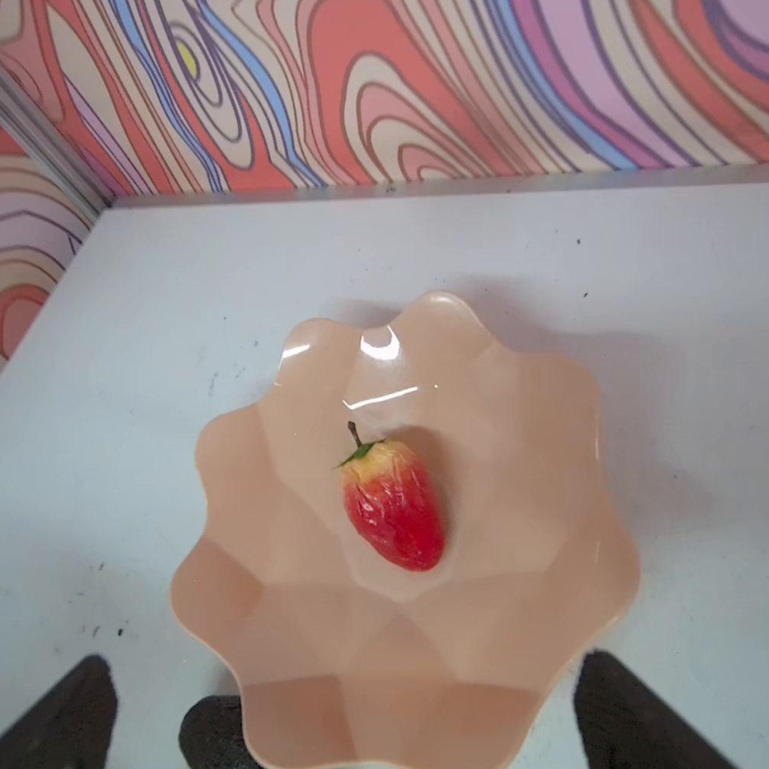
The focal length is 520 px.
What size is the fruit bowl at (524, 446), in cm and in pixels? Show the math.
Actual size ≈ 24.0 cm
Edge pixels: (248, 740), (539, 355)
Apparent size = √((539 - 248)² + (740 - 355)²) = 483 px
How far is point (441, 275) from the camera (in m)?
0.428
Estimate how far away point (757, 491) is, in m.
0.276
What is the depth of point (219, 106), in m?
0.541
